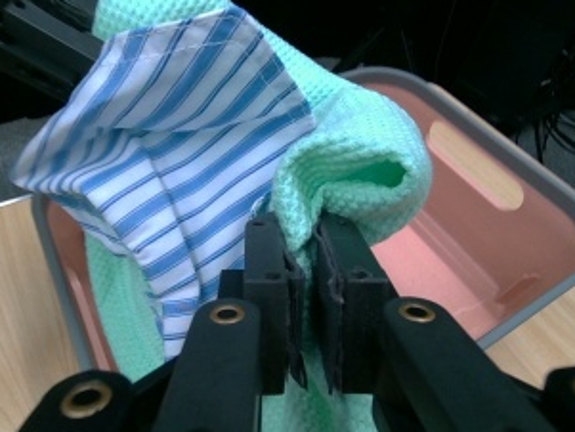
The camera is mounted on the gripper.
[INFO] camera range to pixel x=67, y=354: 10 inches
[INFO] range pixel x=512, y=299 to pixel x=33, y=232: 13 inches
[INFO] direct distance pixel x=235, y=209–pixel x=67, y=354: 8 inches
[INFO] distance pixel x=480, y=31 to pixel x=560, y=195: 51 inches
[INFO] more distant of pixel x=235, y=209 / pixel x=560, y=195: pixel x=560, y=195
